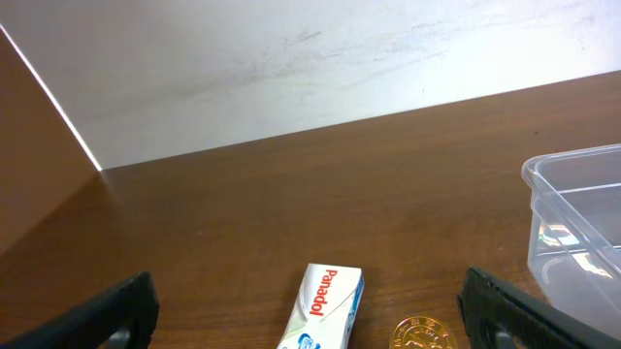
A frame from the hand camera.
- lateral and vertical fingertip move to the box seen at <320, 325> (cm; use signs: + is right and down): +0.7, +12.9
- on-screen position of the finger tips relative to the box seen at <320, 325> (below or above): above
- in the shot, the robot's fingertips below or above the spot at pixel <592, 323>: above
